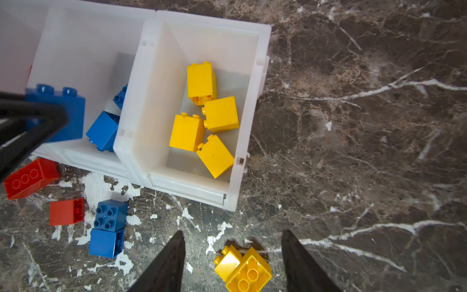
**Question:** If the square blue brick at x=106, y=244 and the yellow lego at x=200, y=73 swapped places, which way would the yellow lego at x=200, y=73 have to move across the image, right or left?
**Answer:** Left

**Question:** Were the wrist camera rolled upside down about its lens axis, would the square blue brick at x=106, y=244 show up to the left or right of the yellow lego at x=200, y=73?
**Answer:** Right

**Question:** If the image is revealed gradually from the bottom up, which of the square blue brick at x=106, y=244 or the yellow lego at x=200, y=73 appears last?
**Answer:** The yellow lego

